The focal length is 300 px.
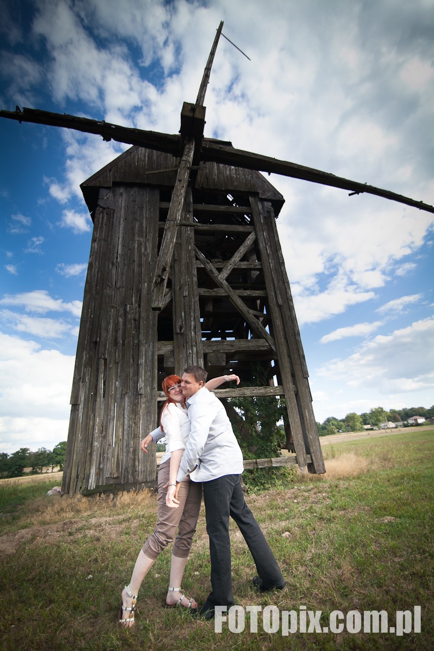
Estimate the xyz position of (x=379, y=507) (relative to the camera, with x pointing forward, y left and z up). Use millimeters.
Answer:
(4566, -2432, -2733)

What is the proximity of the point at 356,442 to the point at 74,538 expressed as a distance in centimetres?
3246

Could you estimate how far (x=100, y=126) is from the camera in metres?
8.30

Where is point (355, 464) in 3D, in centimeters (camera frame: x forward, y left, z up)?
(859, -391, -392)

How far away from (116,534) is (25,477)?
29.2 m

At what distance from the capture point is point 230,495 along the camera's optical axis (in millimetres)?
2592

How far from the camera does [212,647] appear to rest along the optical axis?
2074 mm

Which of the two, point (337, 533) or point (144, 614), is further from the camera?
point (337, 533)

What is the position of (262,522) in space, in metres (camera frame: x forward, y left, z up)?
(4.69, -0.70, -3.03)

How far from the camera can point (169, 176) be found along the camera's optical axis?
9.15 meters

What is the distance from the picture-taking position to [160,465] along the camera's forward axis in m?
2.86

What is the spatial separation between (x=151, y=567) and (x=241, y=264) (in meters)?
7.17

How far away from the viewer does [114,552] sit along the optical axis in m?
3.79

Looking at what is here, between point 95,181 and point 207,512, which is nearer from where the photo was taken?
point 207,512

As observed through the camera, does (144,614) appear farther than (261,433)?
No

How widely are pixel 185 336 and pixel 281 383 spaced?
2769 mm

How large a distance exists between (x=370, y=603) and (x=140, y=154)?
10.8m

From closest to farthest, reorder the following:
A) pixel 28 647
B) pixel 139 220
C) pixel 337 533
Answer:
pixel 28 647
pixel 337 533
pixel 139 220

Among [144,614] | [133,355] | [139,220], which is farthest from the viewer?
[139,220]

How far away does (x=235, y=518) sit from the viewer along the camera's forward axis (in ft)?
8.75

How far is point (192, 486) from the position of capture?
110 inches

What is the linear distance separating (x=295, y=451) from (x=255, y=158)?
8.39 meters

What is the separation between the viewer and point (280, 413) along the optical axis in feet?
27.0
